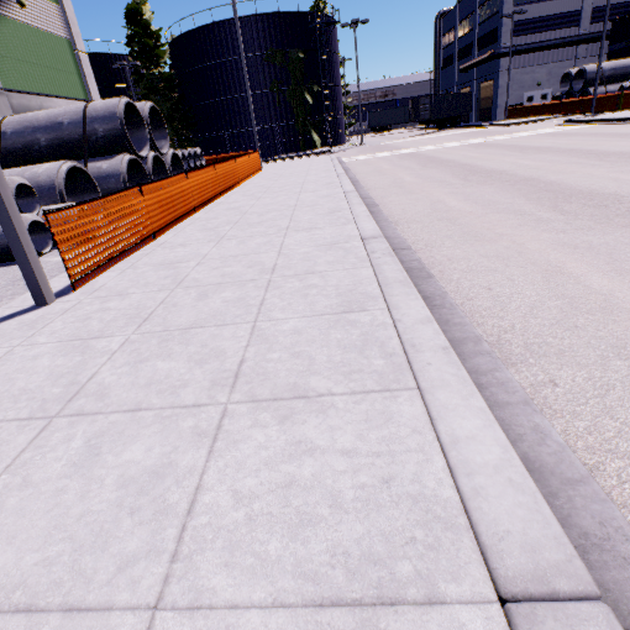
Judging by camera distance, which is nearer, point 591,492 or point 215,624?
point 215,624

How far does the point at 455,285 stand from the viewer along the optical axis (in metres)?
4.65

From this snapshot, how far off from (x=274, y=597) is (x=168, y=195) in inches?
353

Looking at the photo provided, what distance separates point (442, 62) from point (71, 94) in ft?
205

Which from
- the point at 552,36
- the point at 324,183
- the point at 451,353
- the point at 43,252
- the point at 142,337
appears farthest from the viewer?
the point at 552,36

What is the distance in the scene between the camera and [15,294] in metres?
6.17

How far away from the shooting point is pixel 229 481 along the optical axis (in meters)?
2.01

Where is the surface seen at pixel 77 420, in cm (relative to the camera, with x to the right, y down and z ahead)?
(-163, 72, 262)

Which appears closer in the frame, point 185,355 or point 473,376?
point 473,376

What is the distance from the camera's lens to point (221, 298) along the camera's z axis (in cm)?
444

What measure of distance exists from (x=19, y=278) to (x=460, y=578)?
27.8 ft

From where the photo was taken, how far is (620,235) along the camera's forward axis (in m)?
5.55

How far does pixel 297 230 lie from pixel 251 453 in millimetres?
5505

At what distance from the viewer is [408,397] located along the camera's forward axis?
2.47 metres

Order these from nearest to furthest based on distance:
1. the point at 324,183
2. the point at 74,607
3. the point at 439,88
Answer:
the point at 74,607 < the point at 324,183 < the point at 439,88

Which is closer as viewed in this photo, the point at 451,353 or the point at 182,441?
the point at 182,441

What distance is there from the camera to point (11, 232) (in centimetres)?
458

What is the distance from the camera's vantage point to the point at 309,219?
7955mm

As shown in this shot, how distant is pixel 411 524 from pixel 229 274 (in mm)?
4107

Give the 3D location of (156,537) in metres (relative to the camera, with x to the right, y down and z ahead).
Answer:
(-0.72, 1.00, 1.75)

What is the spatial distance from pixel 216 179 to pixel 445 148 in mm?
15091

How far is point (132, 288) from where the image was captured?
5.20 metres

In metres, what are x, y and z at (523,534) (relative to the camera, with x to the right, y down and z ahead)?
(0.81, 0.85, 1.59)
